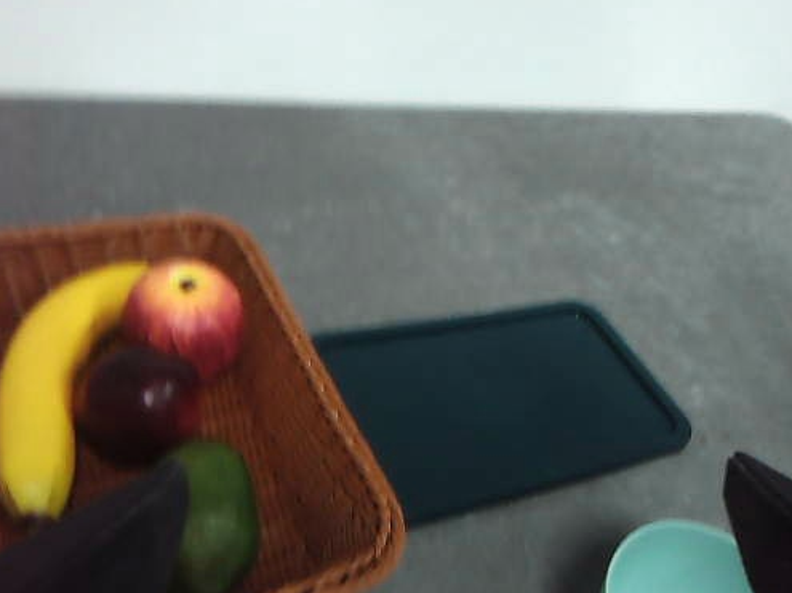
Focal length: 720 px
**Question:** From the point of view of a person staring straight into this camera, is the red-orange apple at (183, 310) toward their left or right?
**Answer:** right

**Question:** If pixel rows were numbered from the bottom of the photo upward, which of the avocado at (218, 549) or the maroon fruit at (136, 397) would sit on a lower-numbered row?
**Answer:** the avocado

**Question:** If the avocado at (218, 549) were slid left in the camera's view with the gripper held still, would the two get closer?
**Answer:** no

**Question:** Sweeping across the image from its left edge, which of the banana at (58, 333) or the avocado at (218, 549) would the gripper draw level with first?
**Answer:** the banana

**Question:** Sorting the image centre and the banana at (58, 333) by x descending, which comes first, the centre or the object?
**Answer:** the centre

